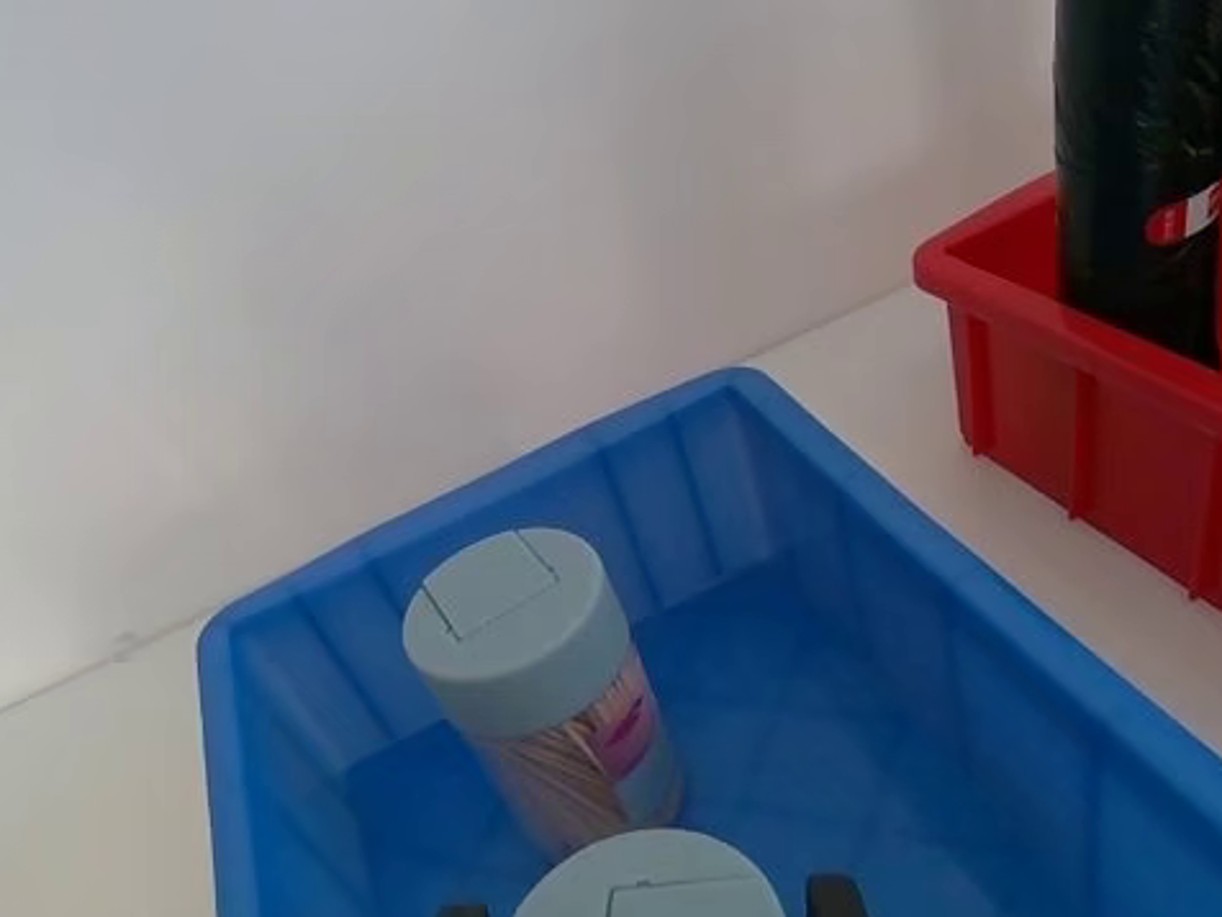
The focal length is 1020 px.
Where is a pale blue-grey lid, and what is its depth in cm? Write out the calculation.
Location: (514, 628)
Edges: (425, 679), (609, 587)
Apparent size = sqrt((609 - 425)^2 + (679 - 587)^2) = 206 px
Physical size: about 4.0 cm
Distance = focal length * physical size / apparent size = 1020 * 4.0 / 206 = 19.8 cm
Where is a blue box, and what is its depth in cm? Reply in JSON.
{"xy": [886, 720], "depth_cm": 26.7}
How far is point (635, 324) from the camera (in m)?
0.399
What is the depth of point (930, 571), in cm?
21.6
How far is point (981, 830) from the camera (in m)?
0.237
